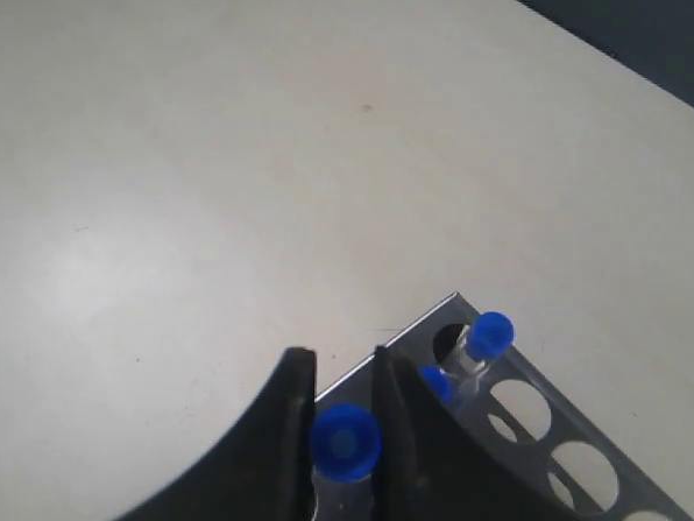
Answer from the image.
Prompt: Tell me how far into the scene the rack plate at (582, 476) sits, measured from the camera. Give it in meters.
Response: 0.18 m

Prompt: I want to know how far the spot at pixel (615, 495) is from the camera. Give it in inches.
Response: 7 in

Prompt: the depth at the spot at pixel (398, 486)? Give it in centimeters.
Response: 8 cm

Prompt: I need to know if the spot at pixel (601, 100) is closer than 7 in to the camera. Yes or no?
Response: No

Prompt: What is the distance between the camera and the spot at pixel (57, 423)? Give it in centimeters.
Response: 27 cm

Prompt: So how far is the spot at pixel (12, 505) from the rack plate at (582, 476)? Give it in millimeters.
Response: 228 mm

